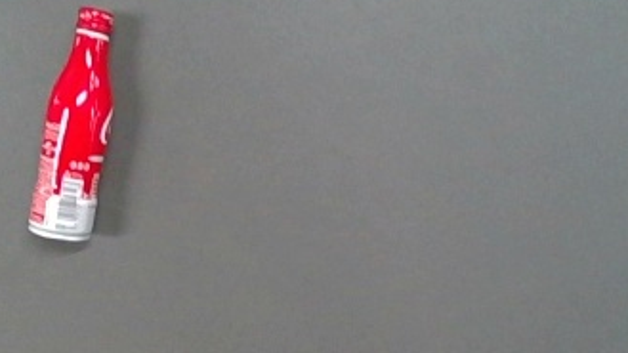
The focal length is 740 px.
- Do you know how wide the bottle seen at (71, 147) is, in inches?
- Around 2.1 inches.
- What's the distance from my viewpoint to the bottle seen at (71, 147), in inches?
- Around 23.4 inches.
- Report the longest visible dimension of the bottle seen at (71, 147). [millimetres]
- Around 186 millimetres.
